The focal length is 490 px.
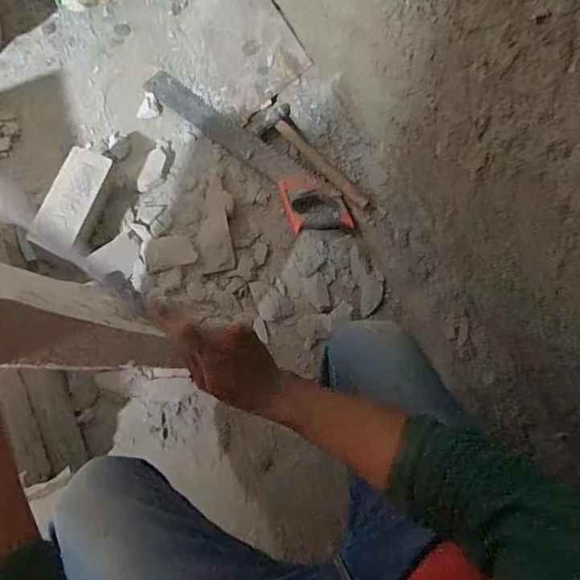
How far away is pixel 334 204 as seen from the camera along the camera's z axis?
0.981 metres

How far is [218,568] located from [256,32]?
0.996 m

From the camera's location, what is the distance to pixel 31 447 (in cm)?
76.3

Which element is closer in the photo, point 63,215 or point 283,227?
point 63,215

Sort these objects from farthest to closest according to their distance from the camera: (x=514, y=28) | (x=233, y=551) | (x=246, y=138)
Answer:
1. (x=246, y=138)
2. (x=233, y=551)
3. (x=514, y=28)

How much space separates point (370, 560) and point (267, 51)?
95.0 centimetres

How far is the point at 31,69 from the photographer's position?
3.589 feet

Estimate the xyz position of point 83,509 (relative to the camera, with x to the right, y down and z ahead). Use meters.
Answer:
(-0.242, 0.258, 0.571)

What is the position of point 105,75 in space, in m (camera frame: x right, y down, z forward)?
(-0.409, -0.477, 1.082)

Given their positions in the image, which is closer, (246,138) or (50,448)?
(50,448)

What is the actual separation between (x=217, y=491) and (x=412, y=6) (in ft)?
2.648

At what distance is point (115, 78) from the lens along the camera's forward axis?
3.546 ft

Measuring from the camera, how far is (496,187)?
646 mm

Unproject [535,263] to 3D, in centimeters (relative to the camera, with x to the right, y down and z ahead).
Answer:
(33.1, -3.6, 65.7)

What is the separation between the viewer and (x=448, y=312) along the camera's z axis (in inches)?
35.01

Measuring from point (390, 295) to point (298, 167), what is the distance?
0.322 metres

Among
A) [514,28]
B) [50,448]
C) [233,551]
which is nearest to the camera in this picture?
[514,28]

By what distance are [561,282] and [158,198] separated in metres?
0.739

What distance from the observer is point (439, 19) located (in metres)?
0.591

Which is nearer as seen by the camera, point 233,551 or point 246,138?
point 233,551

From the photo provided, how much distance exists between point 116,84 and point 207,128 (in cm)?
23.3

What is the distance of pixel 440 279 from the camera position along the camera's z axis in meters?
0.890

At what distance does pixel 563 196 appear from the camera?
0.541 metres
